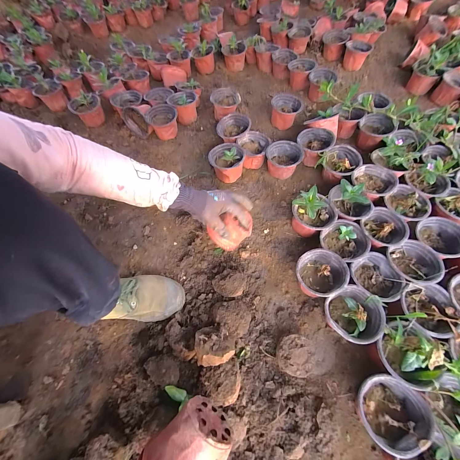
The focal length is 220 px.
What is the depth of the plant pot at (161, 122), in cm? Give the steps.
Edges: (163, 104), (163, 140)
Physical span ≈ 12.1 cm
Span in pixels = 140 - 104 = 36 px
Distance from the camera = focal length × physical span / span in pixels = 220 × 12.1 / 36 = 73.9 cm
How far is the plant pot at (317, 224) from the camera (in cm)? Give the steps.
Edges: (291, 225), (335, 209)
Physical span ≈ 11.4 cm
Span in pixels = √((335 - 291)² + (225 - 209)²) = 47 px
Distance from the camera = focal length × physical span / span in pixels = 220 × 11.4 / 47 = 53.4 cm
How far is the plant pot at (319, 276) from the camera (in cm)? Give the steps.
Edges: (295, 273), (349, 273)
Physical span ≈ 11.6 cm
Span in pixels = 349 - 295 = 54 px
Distance from the camera = focal length × physical span / span in pixels = 220 × 11.6 / 54 = 47.3 cm
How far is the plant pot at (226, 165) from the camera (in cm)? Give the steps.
Edges: (227, 142), (227, 183)
Physical span ≈ 11.7 cm
Span in pixels = 183 - 142 = 41 px
Distance from the camera = focal length × physical span / span in pixels = 220 × 11.7 / 41 = 62.8 cm
